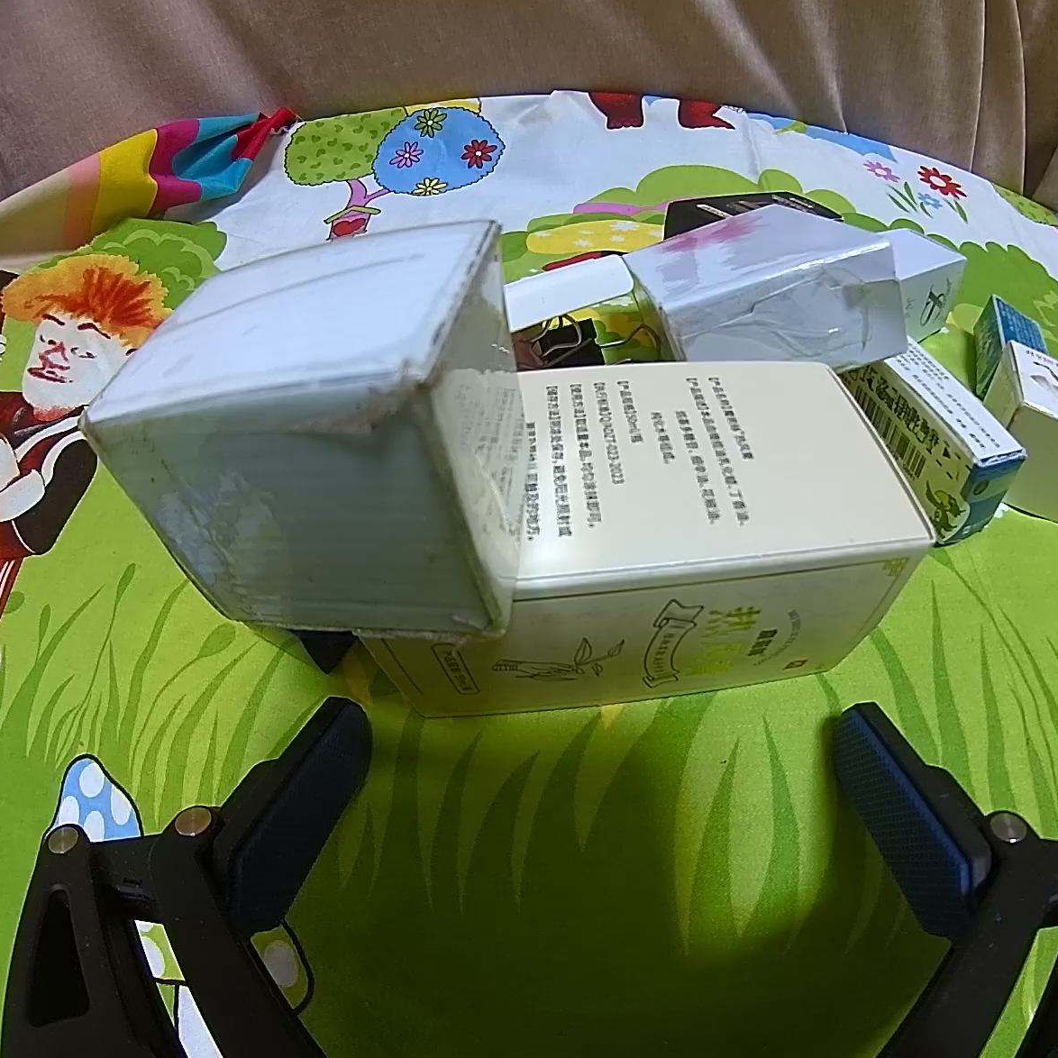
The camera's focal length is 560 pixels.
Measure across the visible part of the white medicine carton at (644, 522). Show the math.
Real span ≈ 6.7 cm
Endpoints: (631, 364), (660, 696)
Apparent span = √((660 − 631)² + (696 − 364)²) = 333 px
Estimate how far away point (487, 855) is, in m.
0.096
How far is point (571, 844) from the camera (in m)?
0.098
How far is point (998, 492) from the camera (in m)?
0.129
